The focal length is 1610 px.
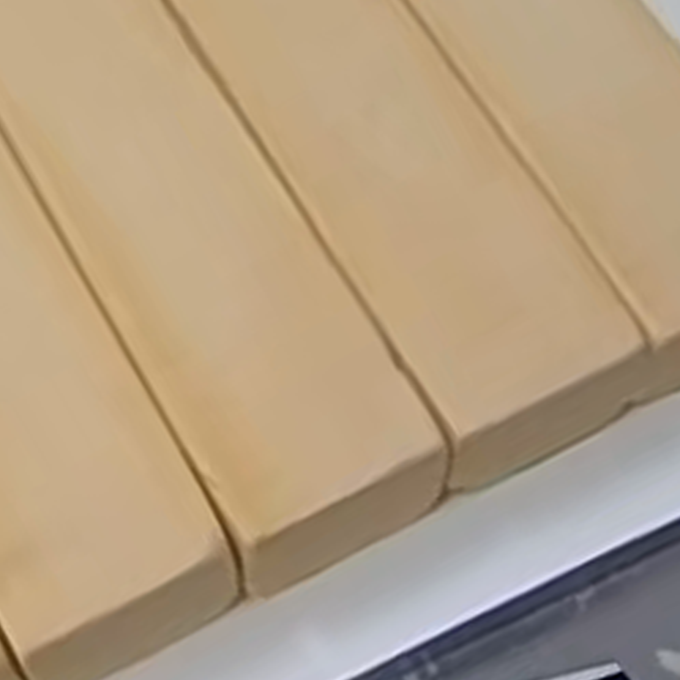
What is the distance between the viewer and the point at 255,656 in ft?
1.803

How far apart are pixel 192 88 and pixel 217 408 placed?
0.132 m

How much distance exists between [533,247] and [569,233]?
0.045 ft

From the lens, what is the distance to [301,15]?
61.2 centimetres

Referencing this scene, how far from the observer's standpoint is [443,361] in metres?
0.541

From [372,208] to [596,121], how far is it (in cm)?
8.9

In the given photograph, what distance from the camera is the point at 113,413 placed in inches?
21.05

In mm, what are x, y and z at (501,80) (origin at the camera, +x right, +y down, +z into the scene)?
(59, -95, 599)

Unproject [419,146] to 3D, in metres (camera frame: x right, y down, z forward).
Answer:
(0.028, -0.070, 0.585)

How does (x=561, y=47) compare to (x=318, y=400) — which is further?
(x=561, y=47)

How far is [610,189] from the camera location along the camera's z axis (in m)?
0.576

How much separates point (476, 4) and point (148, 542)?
0.802 feet

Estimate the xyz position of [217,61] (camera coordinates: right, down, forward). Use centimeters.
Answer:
(-4.6, -10.4, 60.3)

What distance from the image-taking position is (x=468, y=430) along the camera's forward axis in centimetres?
53.2

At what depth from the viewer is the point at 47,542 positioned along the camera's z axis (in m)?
0.511

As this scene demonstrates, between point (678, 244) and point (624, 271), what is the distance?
0.075 feet

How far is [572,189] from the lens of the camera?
1.891 ft

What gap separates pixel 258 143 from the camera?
1.923 ft

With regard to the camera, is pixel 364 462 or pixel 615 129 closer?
pixel 364 462

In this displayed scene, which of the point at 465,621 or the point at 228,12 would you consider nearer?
the point at 465,621

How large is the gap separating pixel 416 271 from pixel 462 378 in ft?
0.144
